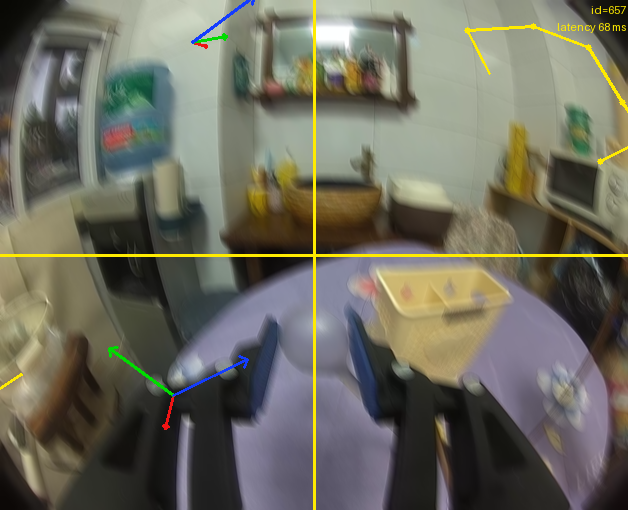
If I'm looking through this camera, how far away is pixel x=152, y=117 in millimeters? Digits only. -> 530
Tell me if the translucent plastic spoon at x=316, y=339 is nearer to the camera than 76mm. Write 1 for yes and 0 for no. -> 0
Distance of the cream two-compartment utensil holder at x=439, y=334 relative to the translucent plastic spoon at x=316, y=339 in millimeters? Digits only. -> 145
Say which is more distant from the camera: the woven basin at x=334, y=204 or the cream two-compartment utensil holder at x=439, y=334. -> woven basin
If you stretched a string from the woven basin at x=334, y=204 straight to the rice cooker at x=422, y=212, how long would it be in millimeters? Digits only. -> 285
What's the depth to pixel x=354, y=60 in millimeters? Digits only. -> 790
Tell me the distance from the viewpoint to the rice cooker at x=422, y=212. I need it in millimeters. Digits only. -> 690
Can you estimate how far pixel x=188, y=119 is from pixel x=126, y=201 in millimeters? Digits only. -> 383
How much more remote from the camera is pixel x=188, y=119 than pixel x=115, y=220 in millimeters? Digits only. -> 118
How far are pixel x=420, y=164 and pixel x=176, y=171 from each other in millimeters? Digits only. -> 1078
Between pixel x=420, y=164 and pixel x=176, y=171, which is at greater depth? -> pixel x=420, y=164
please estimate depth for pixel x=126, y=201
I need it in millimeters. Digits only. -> 524
